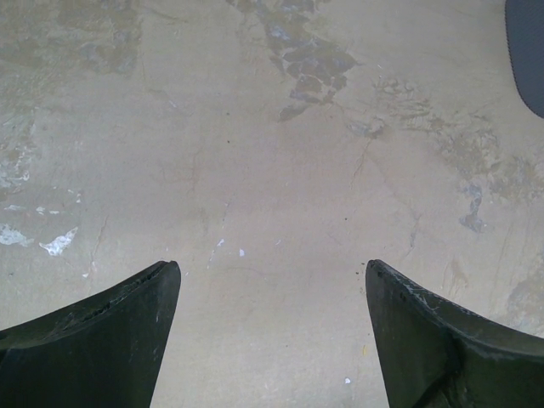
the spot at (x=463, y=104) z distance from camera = 0.434 m
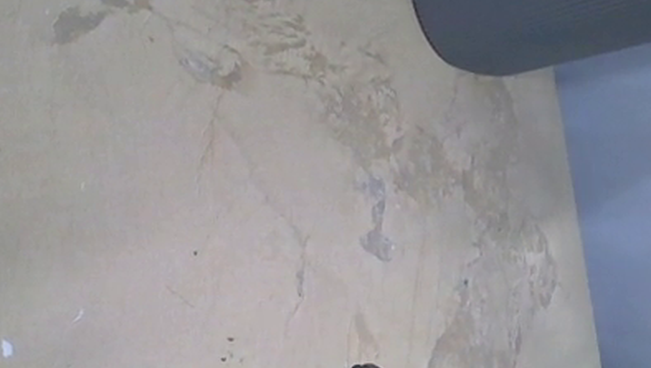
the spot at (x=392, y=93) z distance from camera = 0.530 m
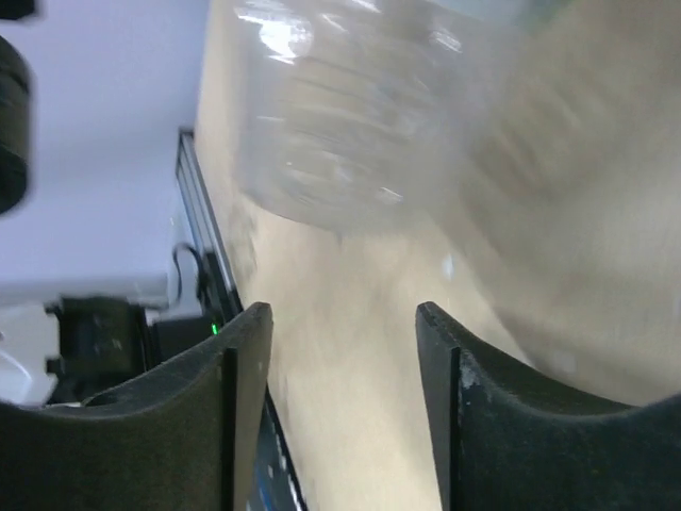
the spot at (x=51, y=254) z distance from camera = 0.642 m
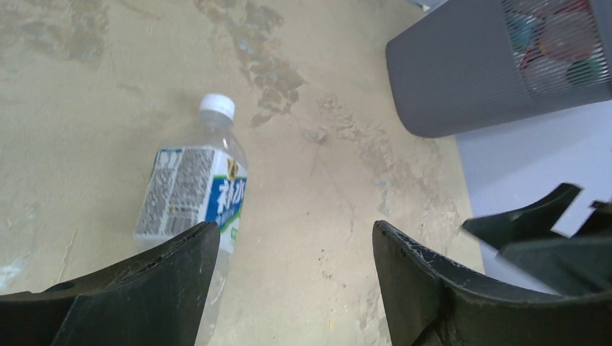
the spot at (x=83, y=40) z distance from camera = 0.250 m
